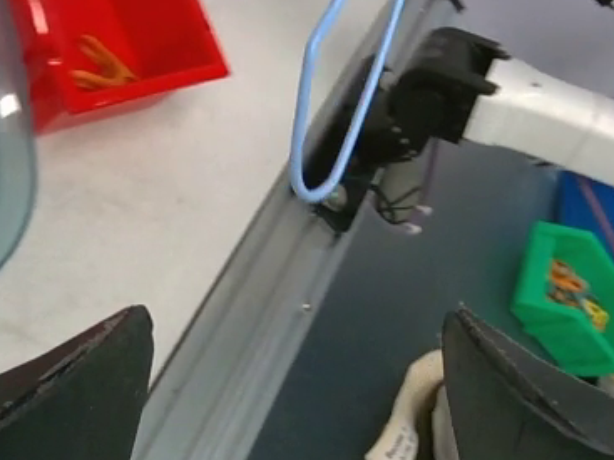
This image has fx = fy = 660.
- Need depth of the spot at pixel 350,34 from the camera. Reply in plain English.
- The estimated depth of the spot at pixel 350,34 from the camera is 668 mm.
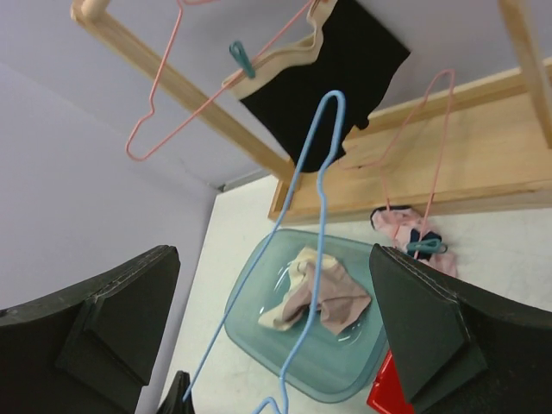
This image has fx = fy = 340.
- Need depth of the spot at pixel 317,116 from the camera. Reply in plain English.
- The estimated depth of the spot at pixel 317,116 from the camera is 583 mm.
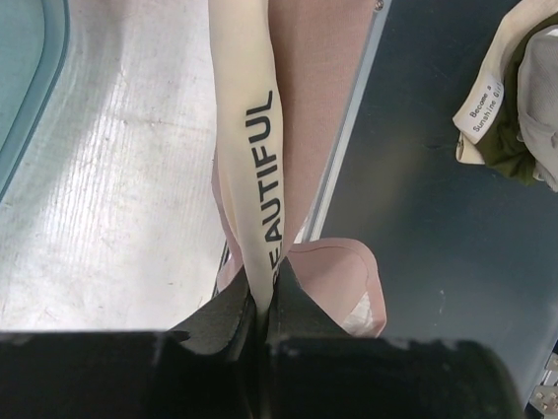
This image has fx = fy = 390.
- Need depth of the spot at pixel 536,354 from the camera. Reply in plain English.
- The estimated depth of the spot at pixel 536,354 from the camera is 545 mm.
